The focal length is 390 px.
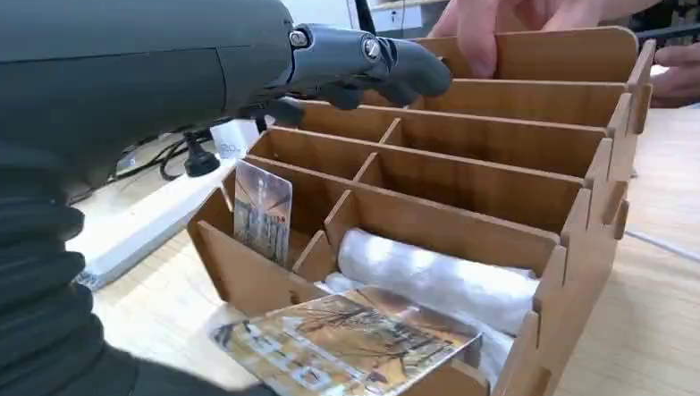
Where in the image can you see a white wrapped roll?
[437, 266]

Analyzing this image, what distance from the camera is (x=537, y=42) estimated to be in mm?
208

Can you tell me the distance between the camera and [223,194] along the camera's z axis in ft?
0.772

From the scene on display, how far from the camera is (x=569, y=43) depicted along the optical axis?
200mm

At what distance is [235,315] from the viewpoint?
0.259 meters
